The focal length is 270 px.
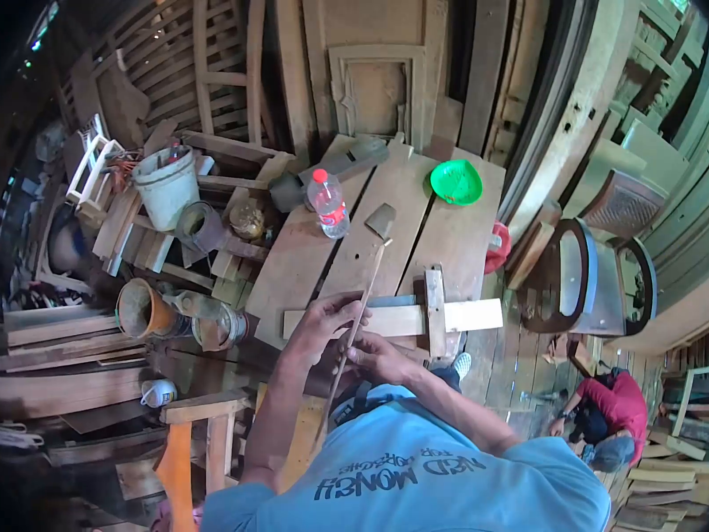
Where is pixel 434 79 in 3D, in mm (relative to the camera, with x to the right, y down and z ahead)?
(279, -683, 795)

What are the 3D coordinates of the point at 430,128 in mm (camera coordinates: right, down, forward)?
(301, -563, 984)

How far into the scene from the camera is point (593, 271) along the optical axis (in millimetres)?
764

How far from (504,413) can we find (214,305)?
1.610 m

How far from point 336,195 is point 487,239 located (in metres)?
0.514

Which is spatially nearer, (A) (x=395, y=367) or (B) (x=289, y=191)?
(A) (x=395, y=367)

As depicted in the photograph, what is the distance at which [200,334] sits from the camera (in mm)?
1208

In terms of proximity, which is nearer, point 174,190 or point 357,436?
point 357,436

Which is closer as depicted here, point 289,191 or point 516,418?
point 289,191

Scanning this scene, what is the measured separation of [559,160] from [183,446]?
1.690m

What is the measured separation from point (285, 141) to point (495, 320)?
1.264 meters

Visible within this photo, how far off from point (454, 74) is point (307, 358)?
123.4 centimetres

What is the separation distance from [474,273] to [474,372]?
30.10 inches

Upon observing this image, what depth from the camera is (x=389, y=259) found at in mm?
843

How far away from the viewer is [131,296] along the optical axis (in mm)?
1028

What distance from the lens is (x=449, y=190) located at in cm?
87.0

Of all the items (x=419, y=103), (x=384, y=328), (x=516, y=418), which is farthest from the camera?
(x=516, y=418)

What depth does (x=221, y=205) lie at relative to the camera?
1.040 meters

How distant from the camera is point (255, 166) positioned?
136.1 centimetres

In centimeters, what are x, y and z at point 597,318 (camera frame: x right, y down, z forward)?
(113.6, 24.3, 88.3)

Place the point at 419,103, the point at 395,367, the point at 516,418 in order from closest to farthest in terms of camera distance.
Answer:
the point at 395,367
the point at 419,103
the point at 516,418

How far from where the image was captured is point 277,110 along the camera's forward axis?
1188mm

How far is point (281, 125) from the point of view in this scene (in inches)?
49.57
